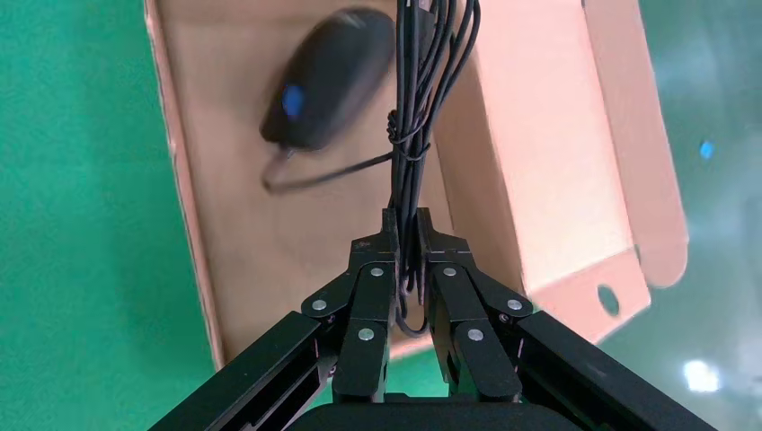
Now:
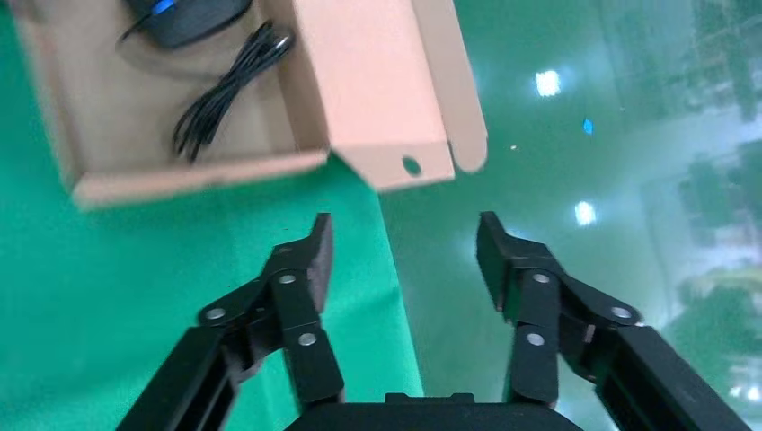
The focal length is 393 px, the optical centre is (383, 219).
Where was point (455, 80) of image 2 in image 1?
[643, 167]
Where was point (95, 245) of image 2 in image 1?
out of view
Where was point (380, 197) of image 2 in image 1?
hidden
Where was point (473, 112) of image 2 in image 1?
[664, 209]
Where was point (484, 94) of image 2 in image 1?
[675, 180]
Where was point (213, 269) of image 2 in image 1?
out of view
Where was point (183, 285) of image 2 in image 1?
out of view
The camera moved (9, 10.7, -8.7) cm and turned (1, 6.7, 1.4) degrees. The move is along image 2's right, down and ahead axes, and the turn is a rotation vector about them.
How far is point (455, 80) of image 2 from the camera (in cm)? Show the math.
Same point in image 1: (643, 167)
Lens distortion: small
Corrected for the turn = (643, 167) rotated by (-1, -6.7, -1.4) degrees = (580, 172)
Disparity in x = 580 - 455 = 125 px
Pixels from centre = 580 - 383 = 197 px
Depth = (focal length · move right - pixels from centre · move ahead) / disparity = (393 · 9 - 197 · (-8.7)) / 125 = (3537 - (-1713.9)) / 125 = 5250.9 / 125 = 42.0 cm
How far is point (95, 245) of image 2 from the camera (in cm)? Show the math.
Same point in image 1: out of view, so can't triangulate
Depth by eye ≈ 24.2 cm
